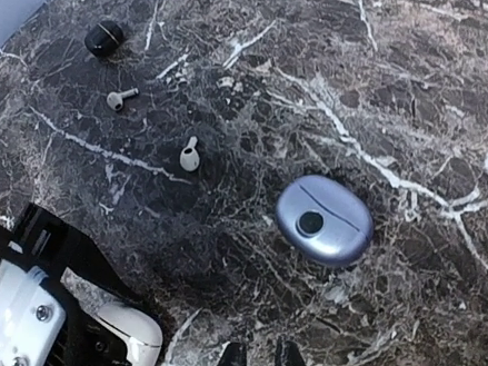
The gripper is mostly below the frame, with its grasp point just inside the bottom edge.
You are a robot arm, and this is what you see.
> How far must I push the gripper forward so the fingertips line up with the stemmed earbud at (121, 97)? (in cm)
29
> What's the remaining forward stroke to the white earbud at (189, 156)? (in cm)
19
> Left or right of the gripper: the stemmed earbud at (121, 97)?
left
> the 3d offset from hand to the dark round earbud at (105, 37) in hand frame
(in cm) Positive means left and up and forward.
[18, 5, 36]
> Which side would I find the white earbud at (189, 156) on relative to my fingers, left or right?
left
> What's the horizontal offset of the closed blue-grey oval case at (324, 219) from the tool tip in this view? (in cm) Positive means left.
-4
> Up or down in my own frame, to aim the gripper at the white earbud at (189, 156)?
down
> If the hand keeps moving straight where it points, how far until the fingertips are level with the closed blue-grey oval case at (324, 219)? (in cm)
12
